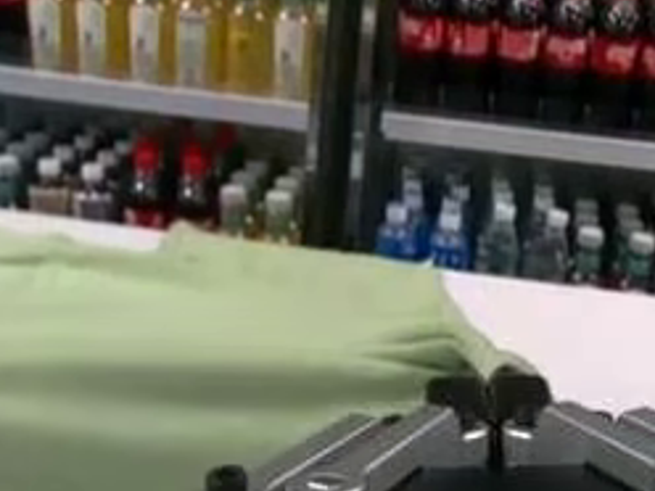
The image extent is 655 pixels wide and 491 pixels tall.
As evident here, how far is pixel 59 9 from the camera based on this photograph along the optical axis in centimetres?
134.2

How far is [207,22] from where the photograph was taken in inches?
51.66

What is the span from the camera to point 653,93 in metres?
1.235

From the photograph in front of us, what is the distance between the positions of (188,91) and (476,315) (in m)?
0.879

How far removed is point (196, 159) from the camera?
139.6 cm

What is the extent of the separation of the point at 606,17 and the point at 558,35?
2.91 inches

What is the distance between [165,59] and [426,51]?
0.390 metres

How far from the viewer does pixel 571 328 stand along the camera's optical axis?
0.523 metres

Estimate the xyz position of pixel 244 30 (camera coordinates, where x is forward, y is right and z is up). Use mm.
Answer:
(1314, -118, 319)

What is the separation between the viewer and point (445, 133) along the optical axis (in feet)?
4.141

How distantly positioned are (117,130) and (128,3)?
1.019 ft

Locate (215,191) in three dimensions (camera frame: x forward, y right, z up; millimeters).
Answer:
(1412, -168, 86)

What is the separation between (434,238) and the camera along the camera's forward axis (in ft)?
4.373

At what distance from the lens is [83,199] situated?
55.32 inches

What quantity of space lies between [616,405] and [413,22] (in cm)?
89.9

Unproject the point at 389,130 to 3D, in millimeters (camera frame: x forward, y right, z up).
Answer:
(1271, 94, 168)

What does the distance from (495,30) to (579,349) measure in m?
0.846

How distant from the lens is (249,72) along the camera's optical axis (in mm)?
1330
